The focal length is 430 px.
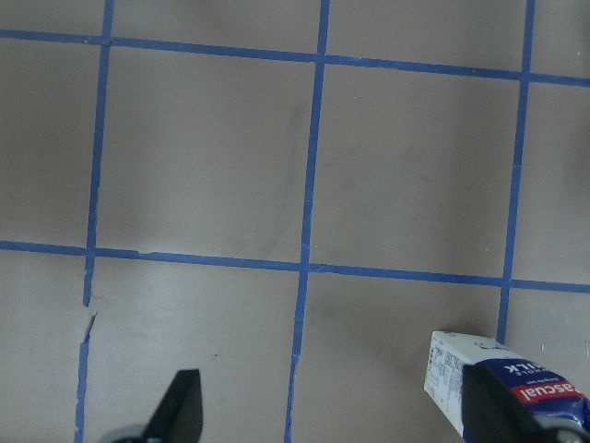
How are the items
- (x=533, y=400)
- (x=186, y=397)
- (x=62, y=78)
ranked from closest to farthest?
(x=186, y=397) < (x=533, y=400) < (x=62, y=78)

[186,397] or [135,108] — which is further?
[135,108]

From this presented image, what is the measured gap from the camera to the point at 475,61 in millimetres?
488

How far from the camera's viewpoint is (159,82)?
1.577 ft

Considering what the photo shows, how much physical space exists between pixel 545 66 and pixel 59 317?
2.067ft

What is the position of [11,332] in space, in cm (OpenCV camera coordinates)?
(-33.4, 13.2, 48.9)

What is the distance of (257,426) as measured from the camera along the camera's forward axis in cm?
50.0

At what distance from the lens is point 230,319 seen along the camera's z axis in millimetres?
494

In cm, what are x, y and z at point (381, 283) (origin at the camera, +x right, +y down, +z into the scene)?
(9.4, 7.6, 49.7)

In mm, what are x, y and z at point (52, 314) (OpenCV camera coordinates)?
(-286, 110, 489)

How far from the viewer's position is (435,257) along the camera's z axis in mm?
497

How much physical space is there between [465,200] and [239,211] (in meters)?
0.262

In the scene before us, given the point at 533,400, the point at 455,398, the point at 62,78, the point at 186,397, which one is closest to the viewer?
the point at 186,397

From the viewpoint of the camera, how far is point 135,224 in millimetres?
487

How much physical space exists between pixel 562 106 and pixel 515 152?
77 millimetres

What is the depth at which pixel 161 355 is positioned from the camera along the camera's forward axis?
1.623 ft

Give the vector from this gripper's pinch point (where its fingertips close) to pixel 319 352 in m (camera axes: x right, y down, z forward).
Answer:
(0.011, 0.096, 0.339)

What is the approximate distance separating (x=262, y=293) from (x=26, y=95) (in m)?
0.349

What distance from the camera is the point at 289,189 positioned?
49.0 cm

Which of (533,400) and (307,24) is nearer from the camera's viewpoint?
(533,400)

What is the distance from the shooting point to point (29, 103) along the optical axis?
0.479 m

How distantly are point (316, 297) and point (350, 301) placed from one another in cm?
4.0

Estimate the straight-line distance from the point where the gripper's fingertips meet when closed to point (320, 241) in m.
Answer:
0.335

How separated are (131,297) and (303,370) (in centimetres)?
21.7

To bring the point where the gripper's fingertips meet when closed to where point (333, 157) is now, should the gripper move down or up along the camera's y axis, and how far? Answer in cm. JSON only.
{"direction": "up", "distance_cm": 13.0}

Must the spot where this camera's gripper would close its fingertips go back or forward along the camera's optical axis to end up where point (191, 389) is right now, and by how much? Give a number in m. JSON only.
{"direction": "back", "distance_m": 0.028}

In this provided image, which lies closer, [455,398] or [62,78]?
[455,398]
